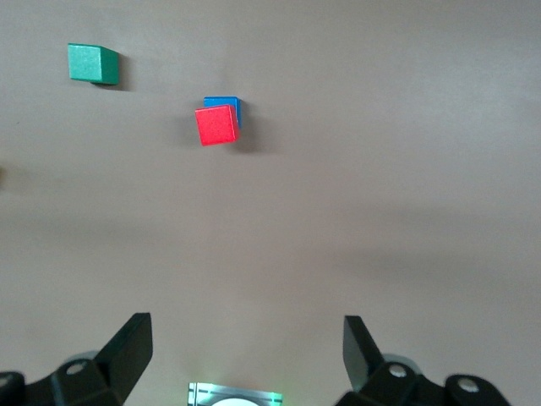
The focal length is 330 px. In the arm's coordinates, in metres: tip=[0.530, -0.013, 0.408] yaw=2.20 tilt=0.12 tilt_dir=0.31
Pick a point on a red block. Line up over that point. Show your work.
Red block: at (217, 125)
Going straight down, the gripper lands at: (272, 185)
Error right in the image ≈ -0.071 m
Error up in the image ≈ 0.100 m
Image right, in the arm's axes = (cos(yaw), sin(yaw)) = (cos(2.20), sin(2.20)) = (-0.589, 0.808)
Image up, in the arm's axes = (-sin(yaw), cos(yaw)) = (-0.808, -0.589)
Move = error right × image right + error up × image up = -0.071 × (-0.589, 0.808) + 0.100 × (-0.808, -0.589) = (-0.039, -0.116) m
Target = tip + move = (0.530, -0.013) + (-0.039, -0.116) = (0.491, -0.129) m
Length of the move = √((-0.039)² + (-0.116)²) = 0.122 m
Lined up to begin with (within 0.02 m)? 0.122 ≥ 0.02, so no
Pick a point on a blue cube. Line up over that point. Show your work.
Blue cube: at (226, 102)
Going straight down, the gripper lands at: (272, 185)
Error right in the image ≈ -0.066 m
Error up in the image ≈ 0.133 m
Image right, in the arm's axes = (cos(yaw), sin(yaw)) = (cos(2.20), sin(2.20)) = (-0.589, 0.808)
Image up, in the arm's axes = (-sin(yaw), cos(yaw)) = (-0.808, -0.589)
Move = error right × image right + error up × image up = -0.066 × (-0.589, 0.808) + 0.133 × (-0.808, -0.589) = (-0.069, -0.132) m
Target = tip + move = (0.530, -0.013) + (-0.069, -0.132) = (0.461, -0.145) m
Length of the move = √((-0.069)² + (-0.132)²) = 0.149 m
Lined up to begin with (within 0.02 m)? 0.149 ≥ 0.02, so no
